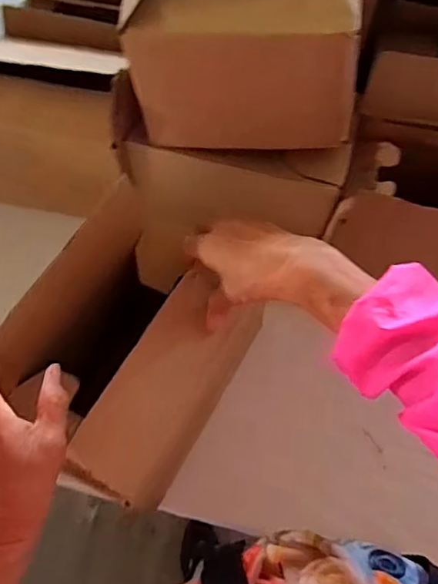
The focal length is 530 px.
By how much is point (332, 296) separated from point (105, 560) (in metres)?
1.14

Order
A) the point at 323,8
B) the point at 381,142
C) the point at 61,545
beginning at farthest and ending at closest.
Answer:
the point at 61,545 → the point at 381,142 → the point at 323,8

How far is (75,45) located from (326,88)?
392 millimetres

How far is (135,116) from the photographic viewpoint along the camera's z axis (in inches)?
21.10

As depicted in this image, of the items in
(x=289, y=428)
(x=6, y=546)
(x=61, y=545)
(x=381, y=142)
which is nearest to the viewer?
(x=6, y=546)

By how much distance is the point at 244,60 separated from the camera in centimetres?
45.9

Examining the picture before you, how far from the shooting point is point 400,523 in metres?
0.58

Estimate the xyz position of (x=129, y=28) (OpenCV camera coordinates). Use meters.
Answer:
(-0.079, -0.232, 0.437)

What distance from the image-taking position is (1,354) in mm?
418

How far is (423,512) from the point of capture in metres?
0.58

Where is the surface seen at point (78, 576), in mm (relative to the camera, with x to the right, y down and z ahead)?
(-315, 621, 1258)

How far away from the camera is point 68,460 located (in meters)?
0.40

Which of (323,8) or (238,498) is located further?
(238,498)

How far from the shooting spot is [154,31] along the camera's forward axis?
0.44m

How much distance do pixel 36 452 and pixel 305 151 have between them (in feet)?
1.25

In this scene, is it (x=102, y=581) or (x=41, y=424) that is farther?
(x=102, y=581)

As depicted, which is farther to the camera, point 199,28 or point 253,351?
point 253,351

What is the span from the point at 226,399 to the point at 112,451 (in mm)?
265

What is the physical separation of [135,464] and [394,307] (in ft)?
0.75

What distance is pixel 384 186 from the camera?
1.748 ft

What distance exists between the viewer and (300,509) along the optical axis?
0.62 meters

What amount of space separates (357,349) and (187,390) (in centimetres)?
17.1

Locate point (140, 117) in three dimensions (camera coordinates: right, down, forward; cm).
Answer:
(-8.4, -18.6, 53.9)
